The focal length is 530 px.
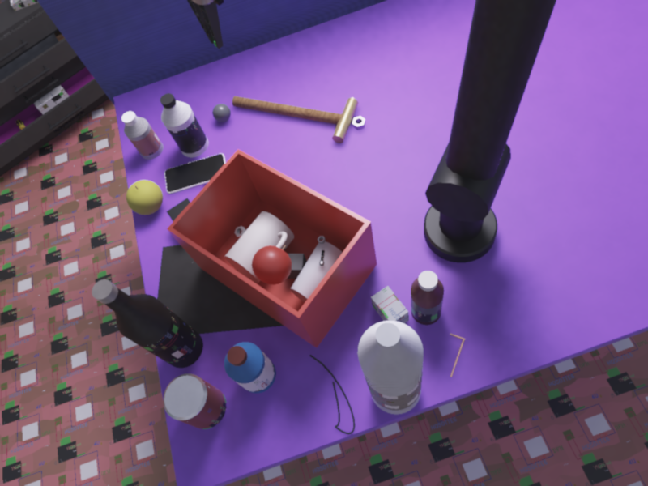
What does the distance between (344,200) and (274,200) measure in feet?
0.479

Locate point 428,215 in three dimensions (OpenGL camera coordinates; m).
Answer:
(0.201, 0.052, -1.016)

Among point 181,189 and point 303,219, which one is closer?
point 303,219

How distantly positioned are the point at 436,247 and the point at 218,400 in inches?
18.87

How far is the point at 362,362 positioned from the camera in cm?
70.0

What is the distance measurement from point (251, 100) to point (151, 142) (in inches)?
9.82

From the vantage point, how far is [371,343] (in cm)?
67.7

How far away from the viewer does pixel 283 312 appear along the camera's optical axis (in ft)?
2.849

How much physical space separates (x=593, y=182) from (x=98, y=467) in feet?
5.079

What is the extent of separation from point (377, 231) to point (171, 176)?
490 millimetres

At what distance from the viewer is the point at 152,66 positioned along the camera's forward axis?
130.5 cm

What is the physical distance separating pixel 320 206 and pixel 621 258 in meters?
0.556

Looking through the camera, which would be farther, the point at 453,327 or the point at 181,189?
the point at 181,189

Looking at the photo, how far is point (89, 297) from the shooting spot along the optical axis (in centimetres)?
185.7

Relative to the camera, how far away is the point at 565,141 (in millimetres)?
1086

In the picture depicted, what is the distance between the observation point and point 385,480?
1.450 metres

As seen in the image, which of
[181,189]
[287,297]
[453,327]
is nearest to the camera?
[453,327]

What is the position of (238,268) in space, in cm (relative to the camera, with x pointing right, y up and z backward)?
(-16.6, -5.0, -102.2)

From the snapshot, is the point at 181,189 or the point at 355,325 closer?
the point at 355,325

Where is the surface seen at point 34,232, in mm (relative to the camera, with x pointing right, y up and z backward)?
(-1116, 42, -2027)

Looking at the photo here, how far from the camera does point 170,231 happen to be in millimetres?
925

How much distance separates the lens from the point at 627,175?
103.0 cm

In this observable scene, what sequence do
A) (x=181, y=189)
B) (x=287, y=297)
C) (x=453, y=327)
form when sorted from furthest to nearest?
1. (x=181, y=189)
2. (x=287, y=297)
3. (x=453, y=327)
